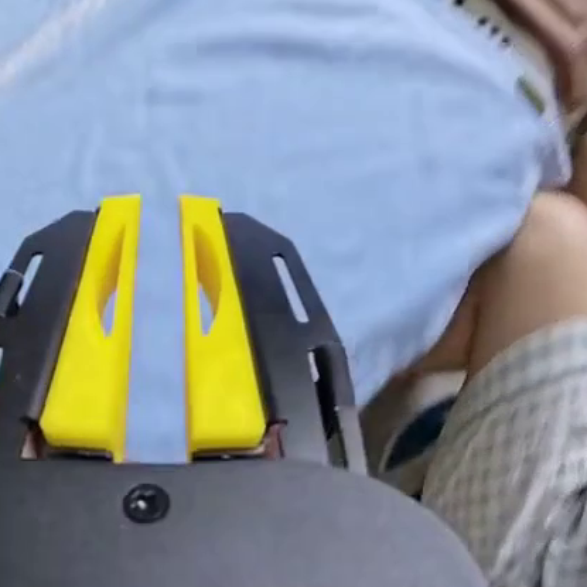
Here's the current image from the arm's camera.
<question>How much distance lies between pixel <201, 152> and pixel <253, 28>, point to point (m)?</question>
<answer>0.127 meters.</answer>
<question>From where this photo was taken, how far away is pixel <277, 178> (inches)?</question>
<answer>11.7 inches.</answer>
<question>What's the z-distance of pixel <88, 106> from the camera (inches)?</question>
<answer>11.1 inches.</answer>
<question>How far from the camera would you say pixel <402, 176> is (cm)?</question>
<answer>30.8 centimeters.</answer>
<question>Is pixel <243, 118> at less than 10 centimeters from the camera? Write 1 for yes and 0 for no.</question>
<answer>0</answer>
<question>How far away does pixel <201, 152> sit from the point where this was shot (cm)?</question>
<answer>29.2 centimeters.</answer>
